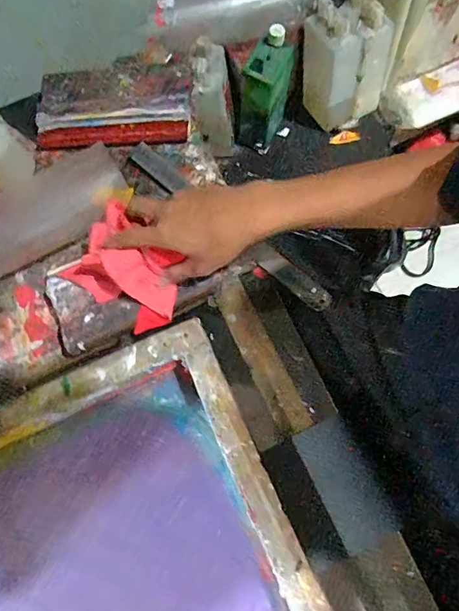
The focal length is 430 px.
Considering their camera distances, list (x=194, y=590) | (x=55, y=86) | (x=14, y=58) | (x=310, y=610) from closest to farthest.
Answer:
(x=310, y=610) → (x=194, y=590) → (x=55, y=86) → (x=14, y=58)

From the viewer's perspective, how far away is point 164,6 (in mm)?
704

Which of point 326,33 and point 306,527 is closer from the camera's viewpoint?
point 306,527

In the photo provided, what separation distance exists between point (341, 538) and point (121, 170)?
1.647ft

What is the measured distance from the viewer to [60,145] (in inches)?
23.37

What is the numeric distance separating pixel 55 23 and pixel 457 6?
0.725 meters

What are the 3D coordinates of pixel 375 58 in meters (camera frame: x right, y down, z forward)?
(0.254, -0.425, 0.759)

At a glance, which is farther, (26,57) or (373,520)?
(26,57)

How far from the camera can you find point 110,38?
88.8 cm

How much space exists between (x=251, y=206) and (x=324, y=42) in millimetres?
469

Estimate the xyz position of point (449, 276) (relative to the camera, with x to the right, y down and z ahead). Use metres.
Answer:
(0.553, -0.072, 1.071)

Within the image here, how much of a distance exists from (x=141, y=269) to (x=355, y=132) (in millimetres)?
615

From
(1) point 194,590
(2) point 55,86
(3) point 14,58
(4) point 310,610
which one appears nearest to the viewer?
(4) point 310,610

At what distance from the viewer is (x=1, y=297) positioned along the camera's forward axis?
54.2 centimetres

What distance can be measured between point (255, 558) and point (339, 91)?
2.527 feet

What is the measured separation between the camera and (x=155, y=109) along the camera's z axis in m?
0.575

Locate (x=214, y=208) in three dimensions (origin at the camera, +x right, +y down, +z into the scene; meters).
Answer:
(-0.014, -0.092, 0.416)

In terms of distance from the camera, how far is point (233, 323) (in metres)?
0.508

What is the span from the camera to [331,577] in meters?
0.400

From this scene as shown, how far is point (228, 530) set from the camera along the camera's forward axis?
0.424 m

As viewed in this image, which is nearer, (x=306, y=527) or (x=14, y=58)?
(x=306, y=527)

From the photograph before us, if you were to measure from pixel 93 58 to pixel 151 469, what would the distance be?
828 millimetres

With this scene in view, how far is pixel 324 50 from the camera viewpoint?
0.734 m
